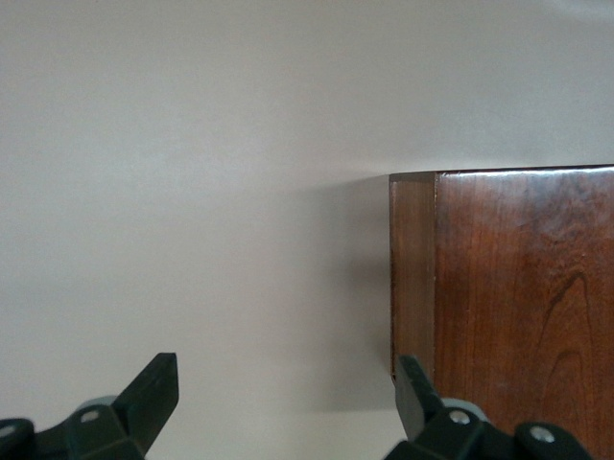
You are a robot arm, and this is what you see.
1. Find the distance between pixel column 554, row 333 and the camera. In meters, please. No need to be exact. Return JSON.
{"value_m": 0.41}
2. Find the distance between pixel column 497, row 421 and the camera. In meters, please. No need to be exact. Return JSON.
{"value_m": 0.42}
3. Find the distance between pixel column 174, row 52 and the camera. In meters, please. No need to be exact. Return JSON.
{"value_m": 0.56}
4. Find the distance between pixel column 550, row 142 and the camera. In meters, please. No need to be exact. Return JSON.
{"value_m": 0.59}
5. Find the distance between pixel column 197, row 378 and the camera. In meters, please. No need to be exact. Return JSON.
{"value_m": 0.64}
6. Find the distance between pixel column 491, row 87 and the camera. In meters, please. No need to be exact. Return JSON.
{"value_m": 0.58}
